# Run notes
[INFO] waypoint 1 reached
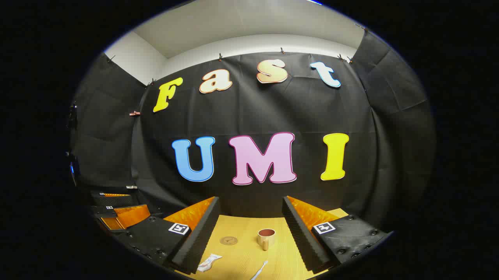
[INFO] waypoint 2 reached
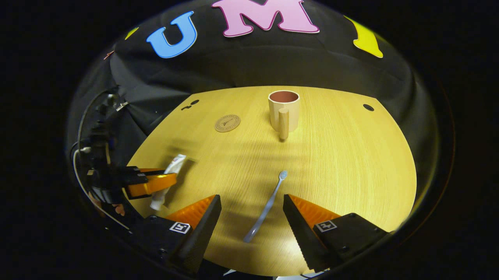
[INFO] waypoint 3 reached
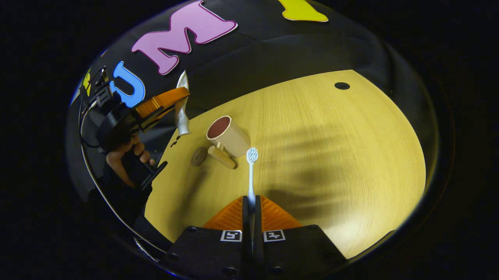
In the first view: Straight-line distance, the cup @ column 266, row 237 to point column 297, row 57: 1.229m.
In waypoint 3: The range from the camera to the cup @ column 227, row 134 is 0.275m.
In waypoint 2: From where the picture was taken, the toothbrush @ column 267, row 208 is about 0.199m away.
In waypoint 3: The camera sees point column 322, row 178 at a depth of 0.194m.
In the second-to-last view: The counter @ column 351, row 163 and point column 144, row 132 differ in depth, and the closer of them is the counter @ column 351, row 163.
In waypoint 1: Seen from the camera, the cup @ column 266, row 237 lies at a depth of 0.377m.
